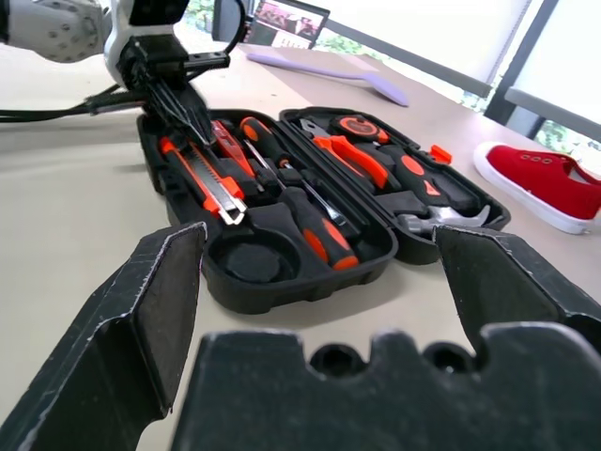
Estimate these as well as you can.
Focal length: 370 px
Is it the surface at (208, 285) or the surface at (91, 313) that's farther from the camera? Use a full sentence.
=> Comparing the surface at (91, 313) and the surface at (208, 285), the more distant object is the surface at (208, 285).
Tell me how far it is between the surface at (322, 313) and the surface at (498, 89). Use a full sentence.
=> From the surface at (322, 313) to the surface at (498, 89) it is 797mm.
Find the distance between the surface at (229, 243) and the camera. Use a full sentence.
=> The distance from the camera to the surface at (229, 243) comes out to 249mm.
